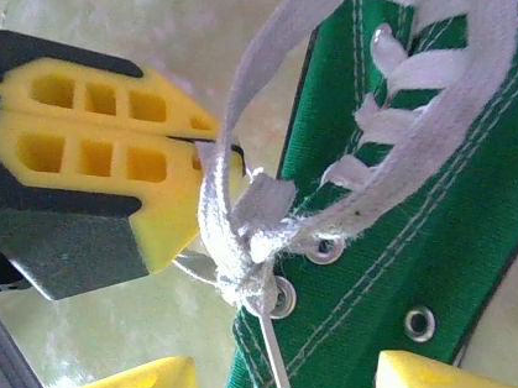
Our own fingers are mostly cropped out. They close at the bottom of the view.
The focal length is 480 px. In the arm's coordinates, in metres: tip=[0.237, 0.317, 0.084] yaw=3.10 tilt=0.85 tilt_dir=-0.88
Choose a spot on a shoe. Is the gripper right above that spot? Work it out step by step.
Shoe: at (487, 52)
Where the gripper would land: (350, 356)
Error right in the picture ~ 0.036 m
Error up in the picture ~ 0.065 m
Picture right, in the arm's axes = (cos(yaw), sin(yaw)) = (cos(3.10), sin(3.10)) = (-0.999, 0.042)
Picture up, in the arm's axes = (-sin(yaw), cos(yaw)) = (-0.042, -0.999)
Move = error right * picture right + error up * picture up = 0.036 * (-0.999, 0.042) + 0.065 * (-0.042, -0.999) = (-0.039, -0.063) m
Goal = tip + move = (0.237, 0.317) + (-0.039, -0.063) = (0.198, 0.254) m
Distance to move = sqrt((-0.039)**2 + (-0.063)**2) = 0.074 m
Lined up (within 0.02 m)? 0.074 >= 0.02, so no
